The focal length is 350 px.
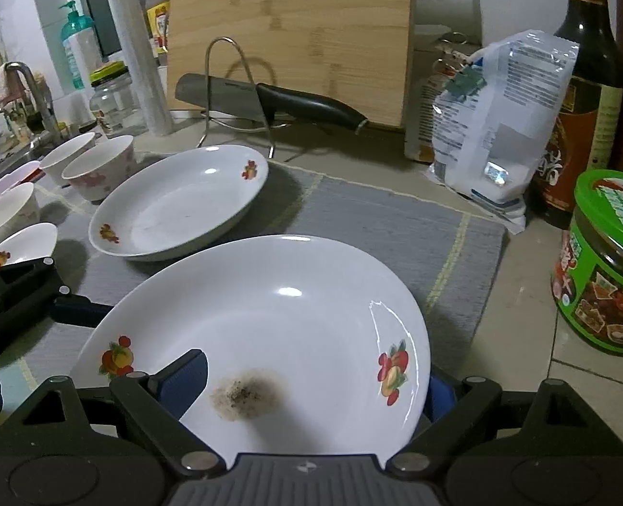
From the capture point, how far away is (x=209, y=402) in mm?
155

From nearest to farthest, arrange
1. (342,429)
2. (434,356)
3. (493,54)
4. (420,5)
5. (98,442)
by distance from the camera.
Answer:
(98,442) → (342,429) → (434,356) → (493,54) → (420,5)

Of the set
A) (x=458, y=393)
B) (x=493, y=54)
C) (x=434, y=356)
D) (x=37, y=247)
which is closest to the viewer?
(x=458, y=393)

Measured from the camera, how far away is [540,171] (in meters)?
0.241

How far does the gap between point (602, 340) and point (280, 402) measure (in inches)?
7.41

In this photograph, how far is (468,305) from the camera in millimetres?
205

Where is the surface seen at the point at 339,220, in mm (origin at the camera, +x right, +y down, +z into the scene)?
(22, -26, 288)

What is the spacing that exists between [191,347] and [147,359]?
0.086 ft

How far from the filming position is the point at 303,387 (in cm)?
15.4

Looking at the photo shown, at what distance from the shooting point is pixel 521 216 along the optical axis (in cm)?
25.3

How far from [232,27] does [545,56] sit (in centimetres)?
33.7

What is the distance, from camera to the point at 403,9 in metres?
0.257

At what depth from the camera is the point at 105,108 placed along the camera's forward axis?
0.534 metres

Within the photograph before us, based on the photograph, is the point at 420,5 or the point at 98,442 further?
the point at 420,5

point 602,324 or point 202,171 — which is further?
point 202,171

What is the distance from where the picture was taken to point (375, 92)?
30.2 cm

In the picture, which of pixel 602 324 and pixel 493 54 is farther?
pixel 493 54

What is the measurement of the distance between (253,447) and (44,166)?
0.571m

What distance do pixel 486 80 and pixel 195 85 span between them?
343 mm

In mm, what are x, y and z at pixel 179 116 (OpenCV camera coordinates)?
(-247, -261, 609)

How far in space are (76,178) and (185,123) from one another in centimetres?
26.8

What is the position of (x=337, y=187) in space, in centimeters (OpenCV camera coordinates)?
(2.4, -6.0, 32.5)

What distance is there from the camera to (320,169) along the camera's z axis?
36.3 cm
